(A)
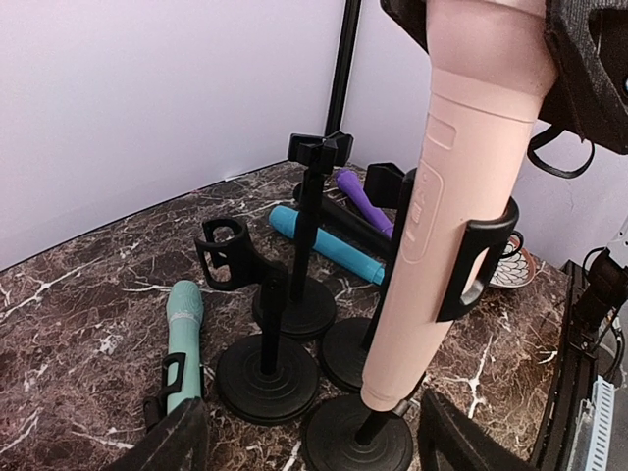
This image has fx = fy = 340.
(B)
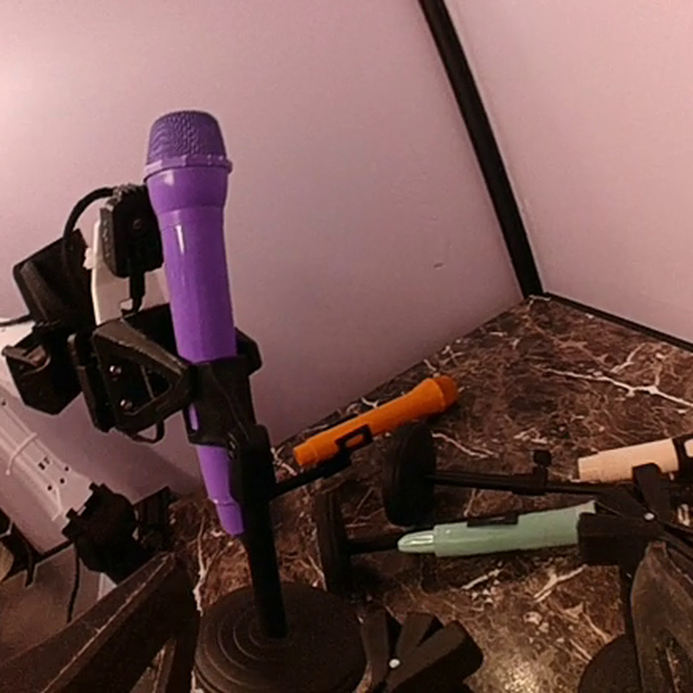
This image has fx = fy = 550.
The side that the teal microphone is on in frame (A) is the left.
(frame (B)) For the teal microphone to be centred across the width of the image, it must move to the left.
